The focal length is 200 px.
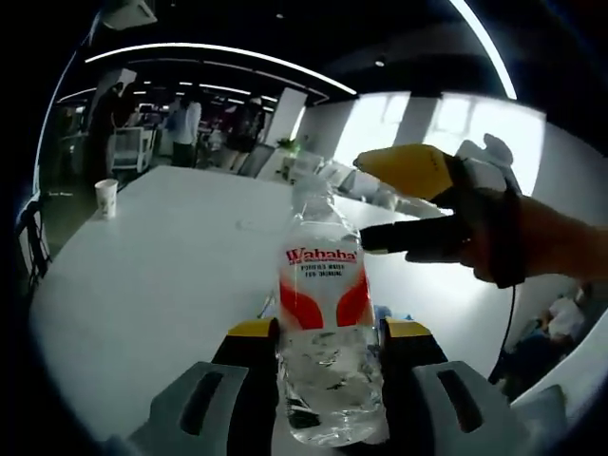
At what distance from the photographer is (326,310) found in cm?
9.1

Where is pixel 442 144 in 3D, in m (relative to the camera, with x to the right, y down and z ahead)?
(1.661, -1.250, 2.274)

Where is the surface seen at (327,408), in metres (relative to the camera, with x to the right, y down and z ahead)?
(0.002, 0.082, 0.069)

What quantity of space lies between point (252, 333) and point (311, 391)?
0.132 ft

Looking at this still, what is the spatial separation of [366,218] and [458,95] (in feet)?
9.206

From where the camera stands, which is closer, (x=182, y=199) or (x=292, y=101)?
(x=182, y=199)

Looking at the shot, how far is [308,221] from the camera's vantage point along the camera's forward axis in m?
0.127

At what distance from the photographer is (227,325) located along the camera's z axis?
0.233 meters

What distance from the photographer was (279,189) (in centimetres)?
96.2

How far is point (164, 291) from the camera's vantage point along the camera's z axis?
0.745ft

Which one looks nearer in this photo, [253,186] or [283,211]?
[283,211]

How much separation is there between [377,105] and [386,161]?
4271mm

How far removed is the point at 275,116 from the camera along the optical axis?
15.567 feet

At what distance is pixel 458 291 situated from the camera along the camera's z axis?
22.72 inches

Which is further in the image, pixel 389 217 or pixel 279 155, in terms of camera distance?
pixel 279 155

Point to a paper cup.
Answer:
[105,198]

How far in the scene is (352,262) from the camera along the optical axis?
4.25 inches

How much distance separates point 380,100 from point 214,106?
307.7 centimetres

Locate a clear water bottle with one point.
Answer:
[326,323]
